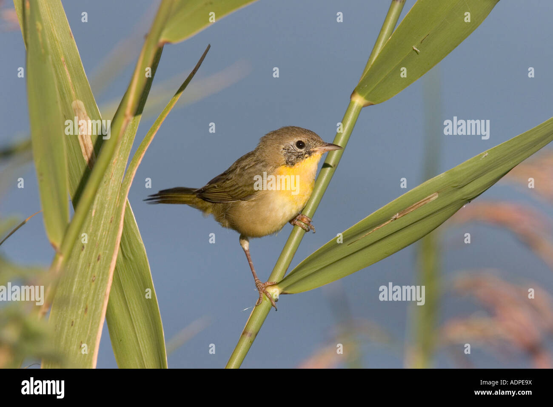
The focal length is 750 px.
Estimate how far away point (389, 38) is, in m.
0.290
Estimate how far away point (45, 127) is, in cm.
23.9
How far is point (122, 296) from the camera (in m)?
0.287
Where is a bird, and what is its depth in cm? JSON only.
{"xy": [260, 189], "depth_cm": 43.0}
